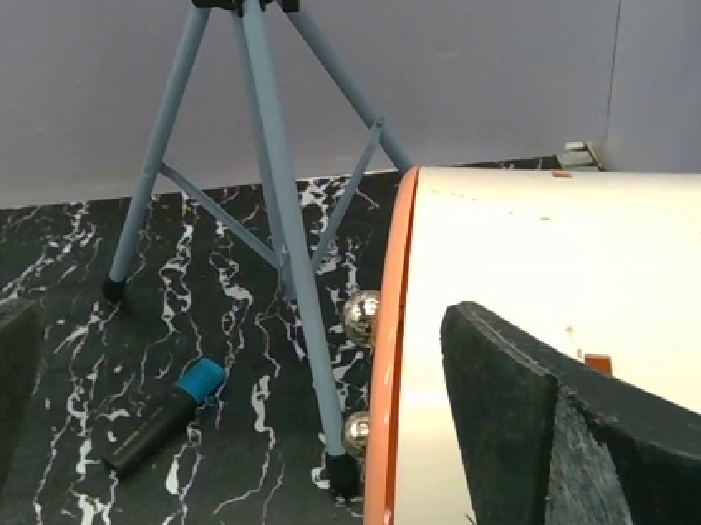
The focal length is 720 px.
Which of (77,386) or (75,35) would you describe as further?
(75,35)

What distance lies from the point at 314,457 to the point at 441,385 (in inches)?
11.76

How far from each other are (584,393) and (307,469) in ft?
1.34

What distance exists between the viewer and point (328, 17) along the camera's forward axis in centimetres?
68.3

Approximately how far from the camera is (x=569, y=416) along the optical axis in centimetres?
9.3

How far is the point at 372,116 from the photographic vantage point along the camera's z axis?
1.819 ft

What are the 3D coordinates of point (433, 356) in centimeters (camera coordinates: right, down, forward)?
(2.3, 2.7, 21.4)

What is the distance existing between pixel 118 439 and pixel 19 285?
0.23 metres

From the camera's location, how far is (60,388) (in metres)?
0.55

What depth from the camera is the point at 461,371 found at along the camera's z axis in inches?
5.50

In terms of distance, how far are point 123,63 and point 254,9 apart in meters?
0.35

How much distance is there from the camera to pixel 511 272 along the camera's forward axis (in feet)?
0.77

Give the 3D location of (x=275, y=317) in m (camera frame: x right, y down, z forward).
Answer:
(-0.063, 0.045, 0.599)

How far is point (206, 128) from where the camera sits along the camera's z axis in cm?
74.0

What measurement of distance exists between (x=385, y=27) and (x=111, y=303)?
0.37m

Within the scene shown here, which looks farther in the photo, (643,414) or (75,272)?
(75,272)

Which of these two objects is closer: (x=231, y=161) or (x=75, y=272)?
(x=75, y=272)

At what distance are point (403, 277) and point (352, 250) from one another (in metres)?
0.42

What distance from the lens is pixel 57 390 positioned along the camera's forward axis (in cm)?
55.0

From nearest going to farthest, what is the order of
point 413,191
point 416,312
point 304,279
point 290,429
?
point 416,312 < point 413,191 < point 304,279 < point 290,429

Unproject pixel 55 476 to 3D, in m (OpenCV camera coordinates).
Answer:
(-0.206, 0.149, 0.488)

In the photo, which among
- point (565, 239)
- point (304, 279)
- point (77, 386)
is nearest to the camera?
point (565, 239)

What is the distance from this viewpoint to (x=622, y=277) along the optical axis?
0.761 ft
